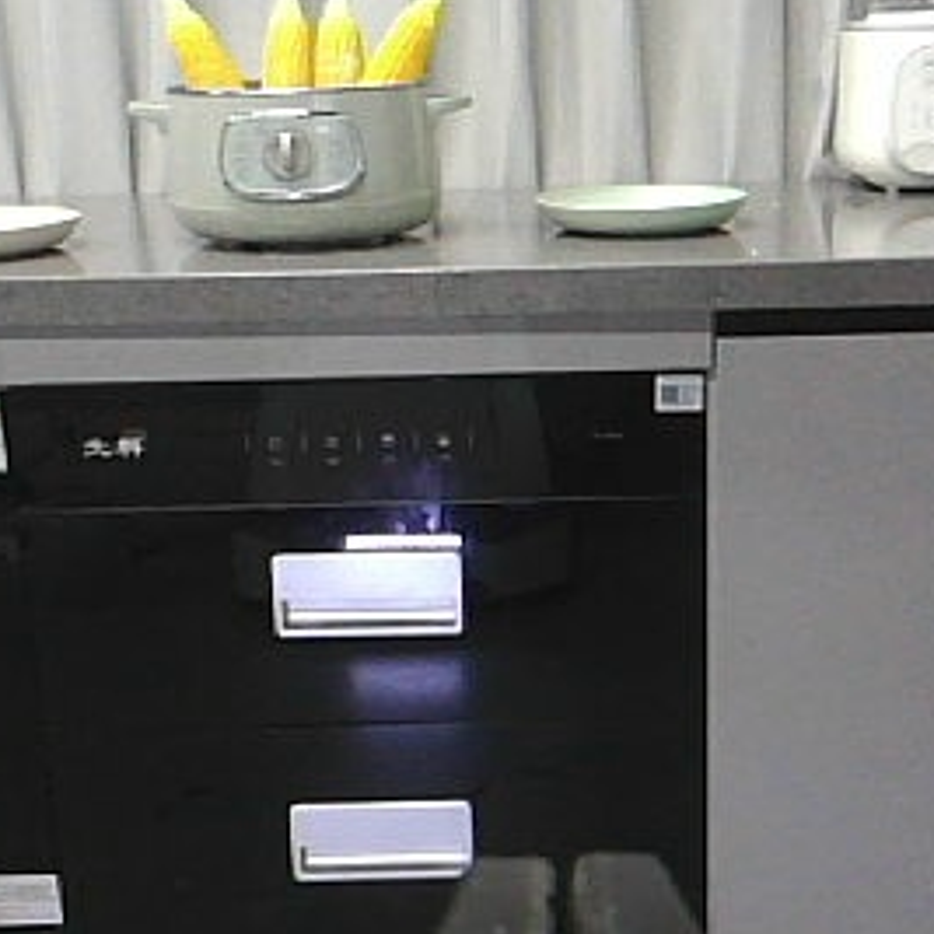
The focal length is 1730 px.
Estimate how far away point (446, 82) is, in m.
1.976
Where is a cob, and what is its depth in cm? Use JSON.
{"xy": [204, 61], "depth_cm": 155.2}
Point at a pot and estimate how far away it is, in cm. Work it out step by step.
Pixel: (323, 166)
Edges: (167, 167), (436, 163)
Apparent size = √((436 − 167)² + (167 − 163)²) = 269 px
Actual size ≈ 23.4 cm
Depth = focal length × actual size / apparent size = 1730 × 23.4 / 269 = 150.5 cm
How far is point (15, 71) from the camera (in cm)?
200.0
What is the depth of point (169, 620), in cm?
150.1
